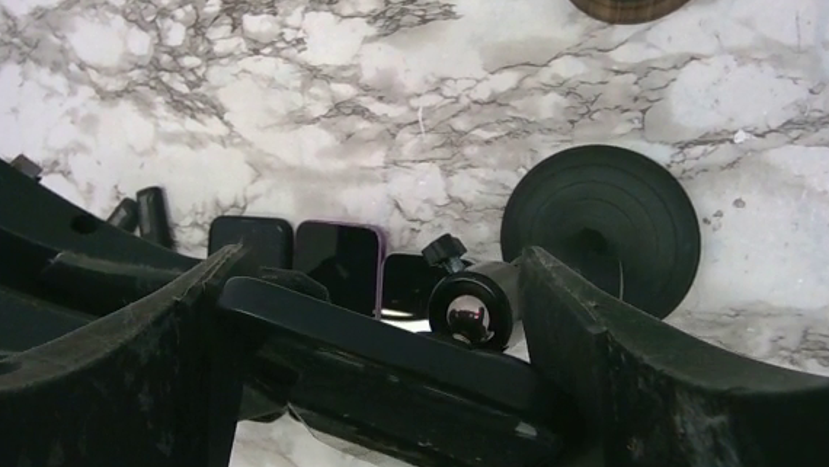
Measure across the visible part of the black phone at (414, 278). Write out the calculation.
Real size ≈ 4.3 cm
Edges: (412, 320), (416, 255)
Size in the image = √((416 - 412)² + (320 - 255)²) = 65 px
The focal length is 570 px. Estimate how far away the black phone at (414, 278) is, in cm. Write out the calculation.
Distance from the camera = focal length · real size / size in the image = 570 · 4.3 / 65 = 37.7 cm
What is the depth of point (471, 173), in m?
0.38
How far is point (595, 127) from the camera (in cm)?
34.7
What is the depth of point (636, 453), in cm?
7.4
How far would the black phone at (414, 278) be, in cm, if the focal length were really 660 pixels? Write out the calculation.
Distance from the camera = focal length · real size / size in the image = 660 · 4.3 / 65 = 43.7 cm
